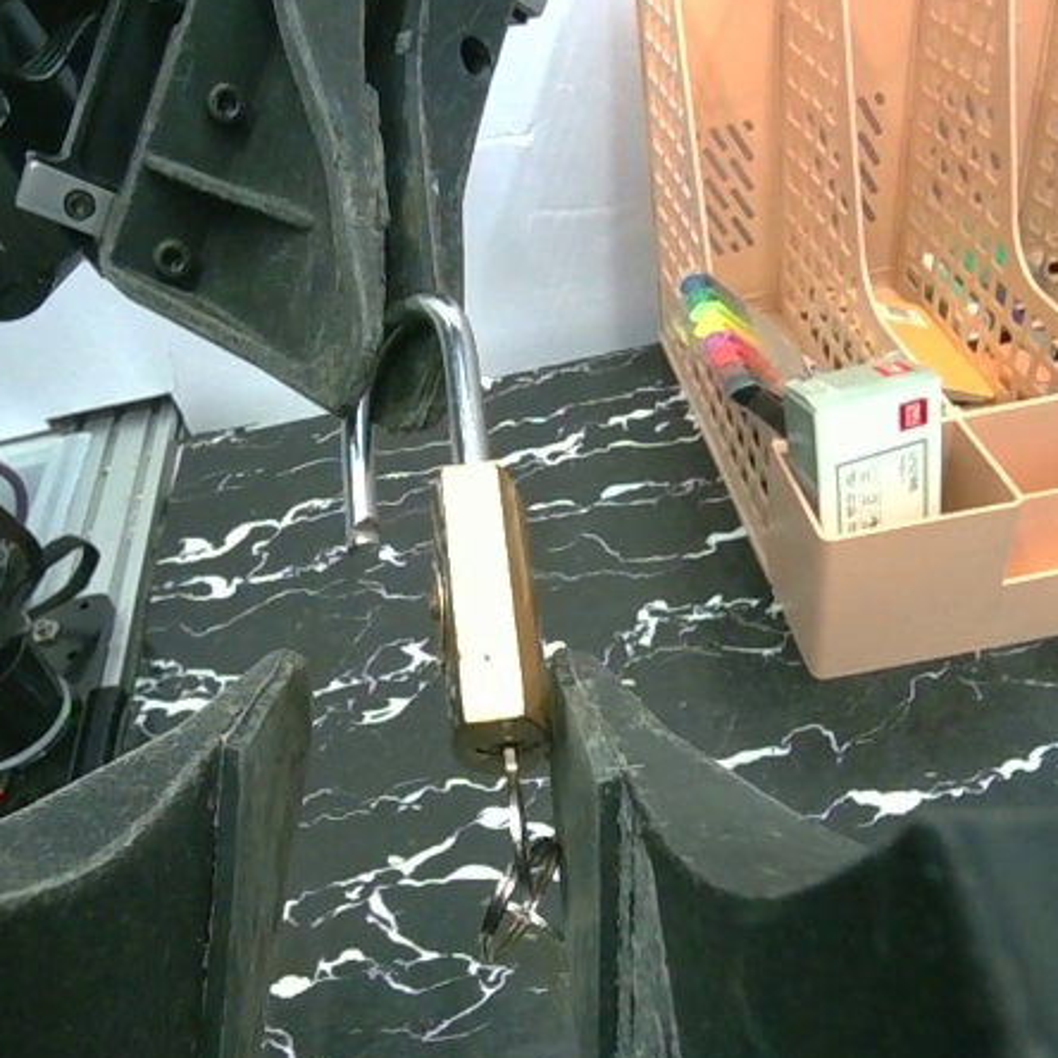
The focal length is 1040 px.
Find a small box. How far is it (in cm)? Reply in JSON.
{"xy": [859, 408], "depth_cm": 41.6}
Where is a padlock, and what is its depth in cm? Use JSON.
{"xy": [494, 656], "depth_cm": 11.6}
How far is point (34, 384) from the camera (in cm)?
74.9
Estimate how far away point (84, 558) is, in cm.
58.0
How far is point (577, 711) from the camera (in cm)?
11.4
